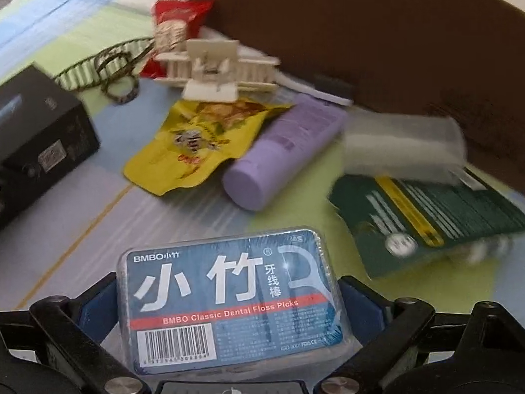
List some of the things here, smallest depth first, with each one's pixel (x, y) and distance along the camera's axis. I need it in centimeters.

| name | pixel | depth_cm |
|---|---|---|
| translucent plastic container | [258, 305] | 11.5 |
| translucent plastic container | [402, 147] | 19.4 |
| purple tube | [294, 138] | 20.9 |
| yellow snack packet | [194, 138] | 21.7 |

